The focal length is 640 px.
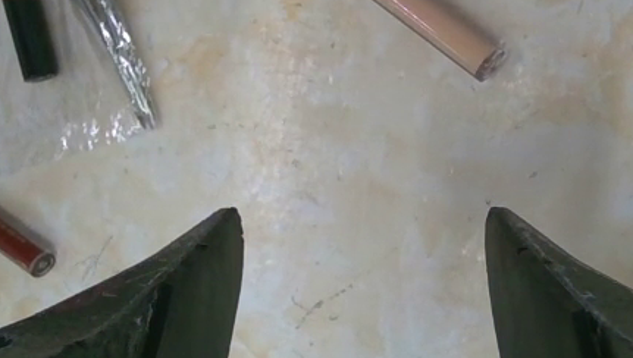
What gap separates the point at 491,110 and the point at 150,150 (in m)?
0.151

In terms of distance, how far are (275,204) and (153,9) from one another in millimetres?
99

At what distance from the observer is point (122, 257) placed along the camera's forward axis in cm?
30.2

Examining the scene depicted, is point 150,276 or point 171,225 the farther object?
point 171,225

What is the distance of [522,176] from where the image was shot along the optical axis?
0.212 metres

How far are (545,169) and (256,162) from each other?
0.114m

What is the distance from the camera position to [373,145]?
23.6cm

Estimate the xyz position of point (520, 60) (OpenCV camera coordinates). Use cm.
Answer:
(6.9, -4.0, 20.7)

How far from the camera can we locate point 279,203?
259 millimetres

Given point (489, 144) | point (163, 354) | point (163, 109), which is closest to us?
point (163, 354)

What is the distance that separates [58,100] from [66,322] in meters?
0.244

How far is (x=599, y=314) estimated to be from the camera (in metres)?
0.083

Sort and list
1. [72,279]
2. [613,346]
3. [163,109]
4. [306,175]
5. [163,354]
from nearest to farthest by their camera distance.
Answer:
[613,346] < [163,354] < [306,175] < [163,109] < [72,279]

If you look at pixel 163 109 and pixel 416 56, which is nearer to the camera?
pixel 416 56

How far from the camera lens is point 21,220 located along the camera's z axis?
33.0cm

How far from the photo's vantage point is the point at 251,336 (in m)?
0.274

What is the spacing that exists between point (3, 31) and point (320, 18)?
17.2 cm

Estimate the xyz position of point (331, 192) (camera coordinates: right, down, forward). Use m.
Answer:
(0.006, 0.005, 0.247)

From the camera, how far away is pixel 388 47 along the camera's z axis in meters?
0.228

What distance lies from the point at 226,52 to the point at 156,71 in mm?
37

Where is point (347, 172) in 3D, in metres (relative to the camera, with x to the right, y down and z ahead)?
(0.012, -0.003, 0.243)

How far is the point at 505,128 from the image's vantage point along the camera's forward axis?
21.2 centimetres
